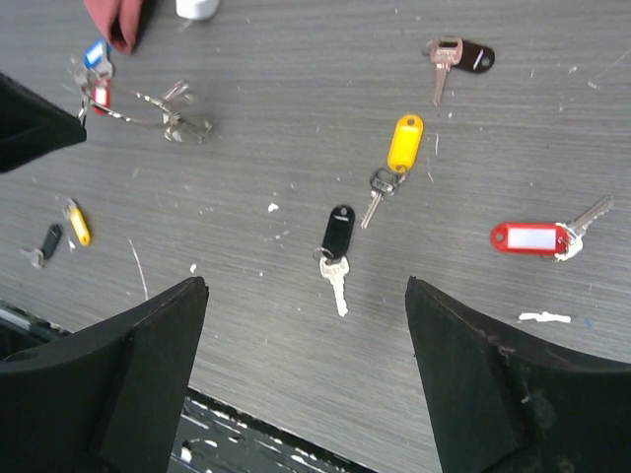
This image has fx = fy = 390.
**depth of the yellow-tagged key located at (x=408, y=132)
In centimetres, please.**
31.4 cm.

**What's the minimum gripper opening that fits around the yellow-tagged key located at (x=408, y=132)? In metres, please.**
0.022 m.

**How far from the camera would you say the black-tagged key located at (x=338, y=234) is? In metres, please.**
0.329 m.

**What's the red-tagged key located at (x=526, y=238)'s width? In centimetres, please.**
2.1 cm.

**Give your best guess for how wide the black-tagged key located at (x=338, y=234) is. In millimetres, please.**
22 mm.

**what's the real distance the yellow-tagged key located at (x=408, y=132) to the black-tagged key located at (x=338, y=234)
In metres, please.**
0.101 m.

